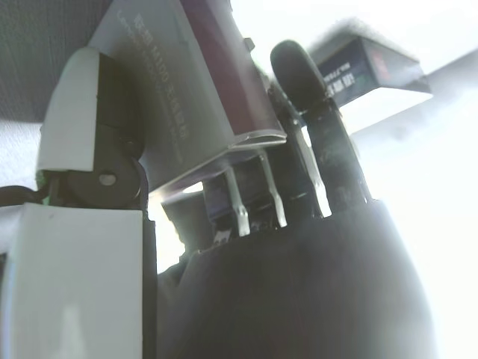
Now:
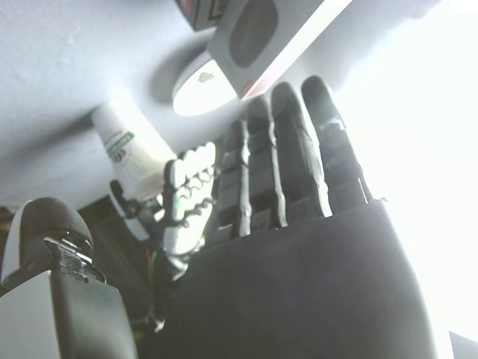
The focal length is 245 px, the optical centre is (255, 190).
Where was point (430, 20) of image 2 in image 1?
[392, 166]
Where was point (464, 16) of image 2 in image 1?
[416, 171]
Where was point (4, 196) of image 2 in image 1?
out of view
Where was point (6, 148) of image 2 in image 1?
out of view
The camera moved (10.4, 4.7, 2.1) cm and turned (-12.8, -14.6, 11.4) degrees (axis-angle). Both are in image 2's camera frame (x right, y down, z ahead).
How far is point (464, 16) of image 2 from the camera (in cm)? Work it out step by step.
Same point in image 1: (416, 171)
Lens distortion: too large to triangulate
Depth ≈ 35.8 cm
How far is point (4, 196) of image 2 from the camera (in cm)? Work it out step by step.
Same point in image 1: out of view, so can't triangulate
Depth ≈ 38.5 cm
